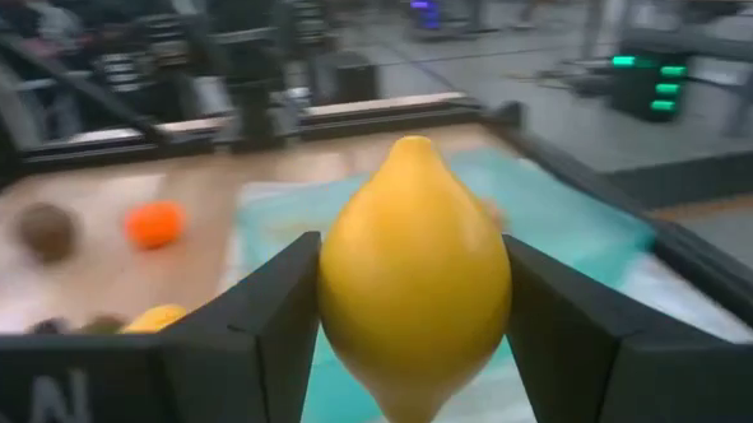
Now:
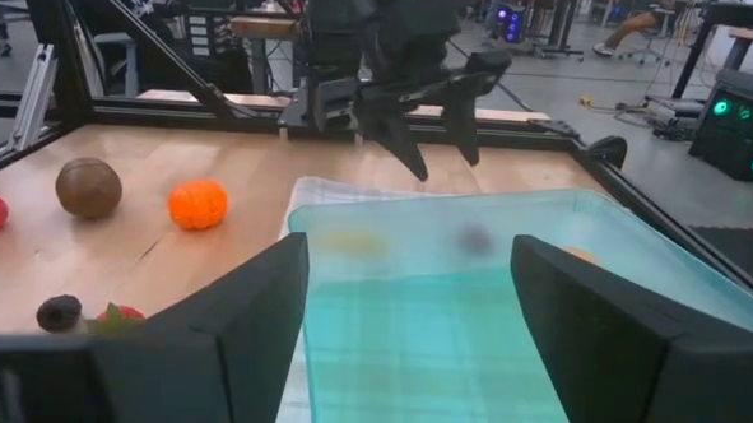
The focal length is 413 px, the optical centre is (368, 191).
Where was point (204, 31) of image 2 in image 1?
[129, 67]
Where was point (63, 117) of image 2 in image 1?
[4, 173]
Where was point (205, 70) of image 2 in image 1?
[137, 104]
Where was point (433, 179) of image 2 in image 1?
[362, 166]
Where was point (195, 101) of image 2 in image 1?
[132, 135]
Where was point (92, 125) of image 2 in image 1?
[35, 175]
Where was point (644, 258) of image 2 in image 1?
[524, 194]
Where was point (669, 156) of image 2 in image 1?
[589, 111]
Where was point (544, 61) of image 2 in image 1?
[467, 43]
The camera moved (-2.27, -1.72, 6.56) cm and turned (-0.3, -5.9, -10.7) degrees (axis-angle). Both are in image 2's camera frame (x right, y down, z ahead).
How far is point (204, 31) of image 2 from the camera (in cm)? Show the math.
Match in image 1: (129, 67)
Lens distortion: small
Without the rotation = (129, 67) rotated by (0.3, 5.9, 10.7) degrees = (208, 34)
Disparity in x = 208 - 204 = 4 px, too small to triangulate
Depth by eye ≈ 179.2 cm
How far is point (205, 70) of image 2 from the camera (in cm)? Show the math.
Match in image 1: (137, 104)
Lens distortion: small
Without the rotation = (137, 104) rotated by (0.3, 5.9, 10.7) degrees = (208, 70)
Disparity in x = 208 - 205 = 3 px, too small to triangulate
Depth by eye ≈ 184.7 cm
